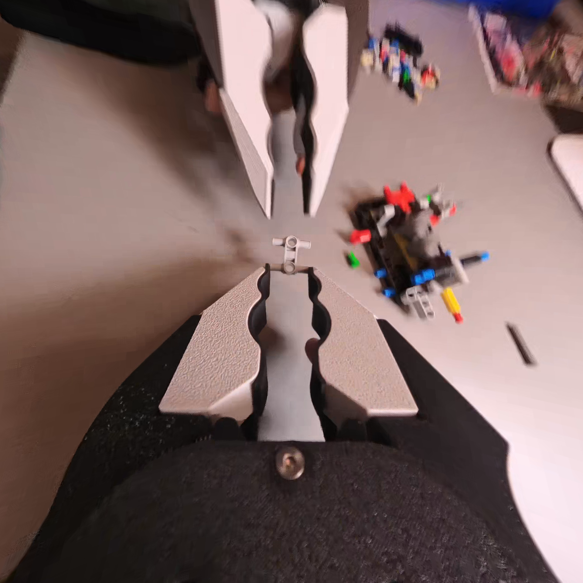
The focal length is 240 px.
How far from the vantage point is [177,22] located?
22.6 cm

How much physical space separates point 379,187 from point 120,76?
25.3cm

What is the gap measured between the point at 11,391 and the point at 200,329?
0.137 metres

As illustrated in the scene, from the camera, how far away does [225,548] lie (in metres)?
0.039

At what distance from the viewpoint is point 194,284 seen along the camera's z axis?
170 millimetres

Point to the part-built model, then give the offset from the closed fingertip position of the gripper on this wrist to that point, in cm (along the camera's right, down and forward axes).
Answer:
(413,252), offset (9.1, -1.5, 3.1)

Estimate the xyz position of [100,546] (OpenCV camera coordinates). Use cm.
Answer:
(-3.1, 4.1, 4.0)

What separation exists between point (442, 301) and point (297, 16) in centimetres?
20.8

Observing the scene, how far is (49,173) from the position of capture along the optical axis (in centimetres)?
18.0

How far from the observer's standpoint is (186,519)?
1.67 inches

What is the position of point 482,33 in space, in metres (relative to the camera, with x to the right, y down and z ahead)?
(0.261, -0.352, 0.334)

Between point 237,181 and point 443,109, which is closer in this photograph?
point 237,181

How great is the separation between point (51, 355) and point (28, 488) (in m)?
0.065

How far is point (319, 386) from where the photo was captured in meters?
0.074

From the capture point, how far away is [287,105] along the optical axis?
0.614 ft

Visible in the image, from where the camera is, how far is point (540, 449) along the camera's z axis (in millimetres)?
168

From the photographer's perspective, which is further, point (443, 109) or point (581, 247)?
point (443, 109)

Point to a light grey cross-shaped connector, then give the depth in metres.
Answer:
(291, 254), 0.151 metres
